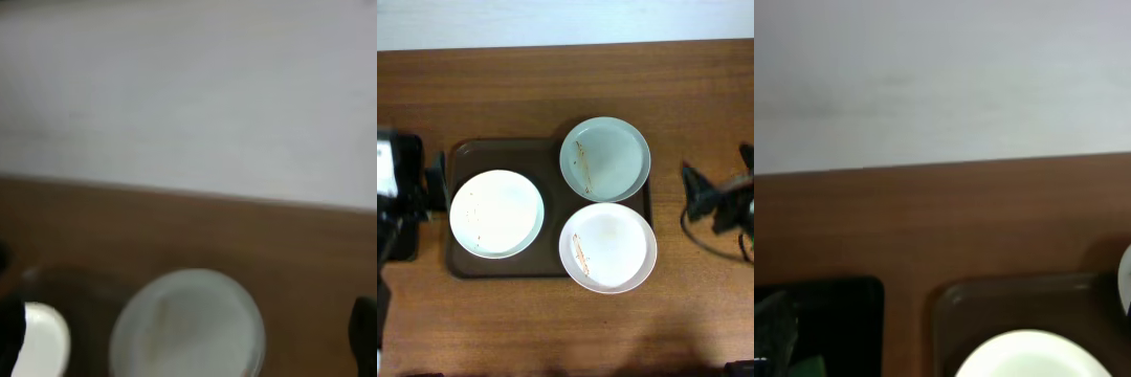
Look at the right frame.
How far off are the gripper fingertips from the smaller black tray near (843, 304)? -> Approximately 0.388 meters.
